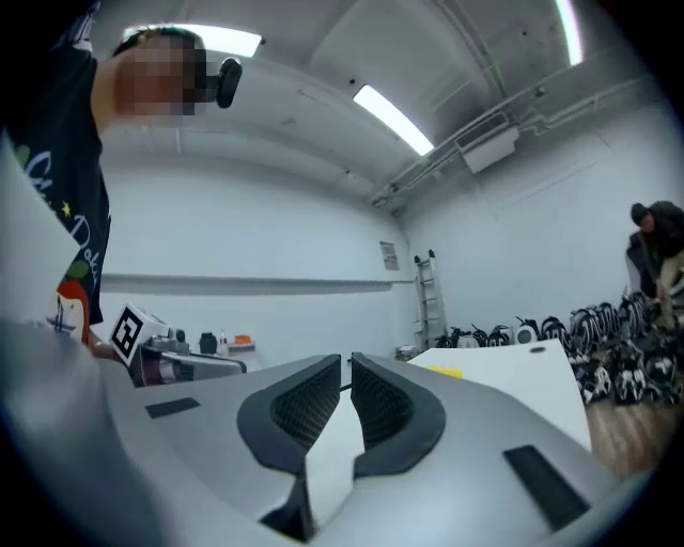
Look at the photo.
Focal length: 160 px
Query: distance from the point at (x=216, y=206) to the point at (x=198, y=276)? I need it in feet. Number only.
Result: 2.6
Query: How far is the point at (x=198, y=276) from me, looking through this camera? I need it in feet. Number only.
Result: 4.0
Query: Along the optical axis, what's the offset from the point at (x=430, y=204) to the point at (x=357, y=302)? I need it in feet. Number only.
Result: -2.3
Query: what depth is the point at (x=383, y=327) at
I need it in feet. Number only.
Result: 7.9
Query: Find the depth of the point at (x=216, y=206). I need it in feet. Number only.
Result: 4.7
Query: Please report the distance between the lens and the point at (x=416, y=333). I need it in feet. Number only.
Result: 9.3
